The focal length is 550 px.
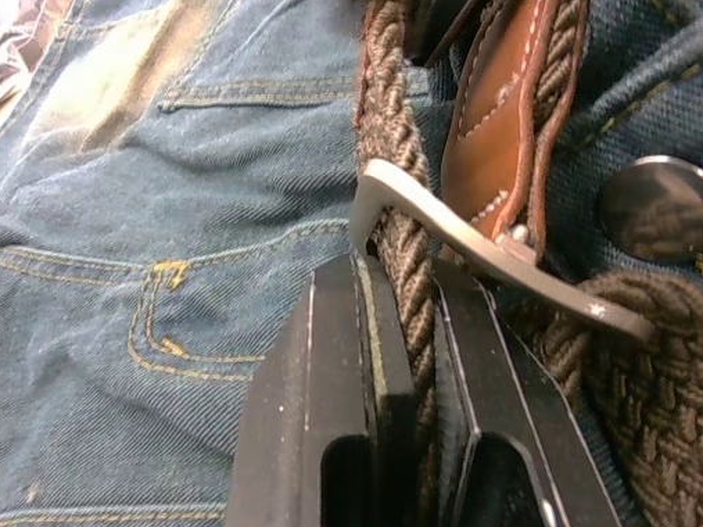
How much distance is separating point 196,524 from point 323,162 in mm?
107

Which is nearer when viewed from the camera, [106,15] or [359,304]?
[359,304]

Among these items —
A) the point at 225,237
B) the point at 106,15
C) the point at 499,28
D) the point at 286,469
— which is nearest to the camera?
the point at 286,469

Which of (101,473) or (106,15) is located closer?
(101,473)

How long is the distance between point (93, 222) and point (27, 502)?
0.358ft

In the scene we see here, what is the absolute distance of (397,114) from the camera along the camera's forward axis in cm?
8.4

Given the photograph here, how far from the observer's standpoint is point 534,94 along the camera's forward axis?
0.081 m

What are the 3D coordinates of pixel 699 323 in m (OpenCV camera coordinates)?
(0.044, 0.008, 0.070)

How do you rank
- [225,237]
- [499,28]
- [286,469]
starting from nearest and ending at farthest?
[286,469] < [499,28] < [225,237]

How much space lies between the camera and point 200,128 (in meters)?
0.232

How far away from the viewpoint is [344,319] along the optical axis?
6.8cm

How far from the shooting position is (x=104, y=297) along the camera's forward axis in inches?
7.84

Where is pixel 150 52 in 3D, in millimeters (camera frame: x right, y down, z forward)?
(-117, -123, 318)

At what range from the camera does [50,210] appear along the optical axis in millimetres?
244

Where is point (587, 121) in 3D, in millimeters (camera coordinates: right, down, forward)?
(43, -26, 100)

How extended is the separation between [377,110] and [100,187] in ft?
0.645

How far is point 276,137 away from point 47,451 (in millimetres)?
132

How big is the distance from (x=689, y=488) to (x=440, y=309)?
0.041m

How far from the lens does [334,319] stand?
6.7 cm

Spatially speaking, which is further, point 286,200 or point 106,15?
point 106,15

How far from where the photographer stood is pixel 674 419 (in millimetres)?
74

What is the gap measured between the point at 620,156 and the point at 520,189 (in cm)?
3.3

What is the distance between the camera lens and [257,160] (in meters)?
0.196
